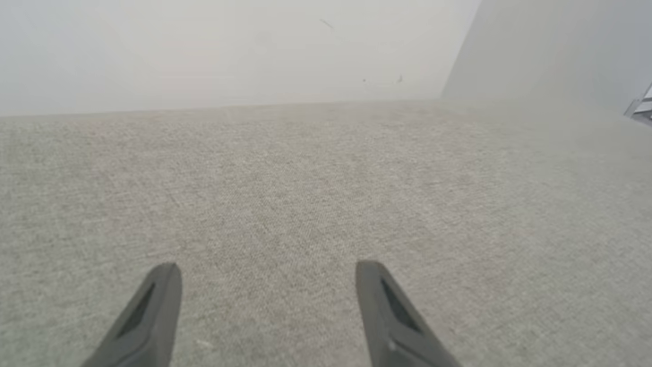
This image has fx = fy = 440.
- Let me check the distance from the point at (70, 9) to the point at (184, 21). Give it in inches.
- Roughly 3.8 inches.
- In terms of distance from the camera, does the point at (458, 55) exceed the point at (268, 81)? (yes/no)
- yes
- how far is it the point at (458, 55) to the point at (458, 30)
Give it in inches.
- approx 1.4 inches
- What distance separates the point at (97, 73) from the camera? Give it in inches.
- Roughly 14.1 inches from the viewpoint.
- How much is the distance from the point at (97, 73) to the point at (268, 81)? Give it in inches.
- Looks like 7.1 inches.
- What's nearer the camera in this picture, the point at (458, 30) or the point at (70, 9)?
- The point at (70, 9).
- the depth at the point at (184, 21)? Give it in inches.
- Its depth is about 15.1 inches.
